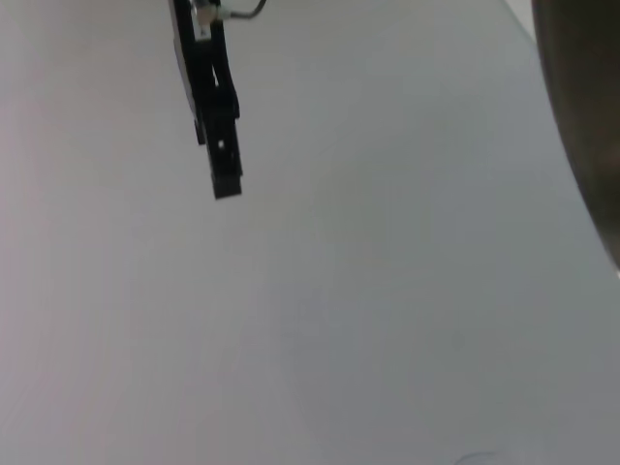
How much distance separates the camera from point 104,204?
[a] 482mm [b] 317mm [c] 733mm [d] 209mm
Answer: b
Give the depth of point 110,73 relative to the camera.
[a] 323mm [b] 950mm [c] 663mm [d] 463mm
Answer: a
Where along the depth axis is point 145,145, counting from the camera?
[a] 77mm [b] 157mm [c] 655mm [d] 320mm
Answer: d
Estimate the camera's range to point 479,215.
[a] 323mm [b] 623mm
Answer: a
Could you tell me how far apart point 422,201 and point 479,215 really are?
[a] 102mm [b] 32mm [c] 47mm [d] 69mm
Answer: b
Estimate the true distance between point 110,73 and point 119,71.
Answer: 5mm.
Camera-to-point 332,47 range?
[a] 70mm [b] 708mm [c] 328mm [d] 152mm
Answer: c
Point 422,201 — depth?
[a] 162mm [b] 323mm
Answer: b
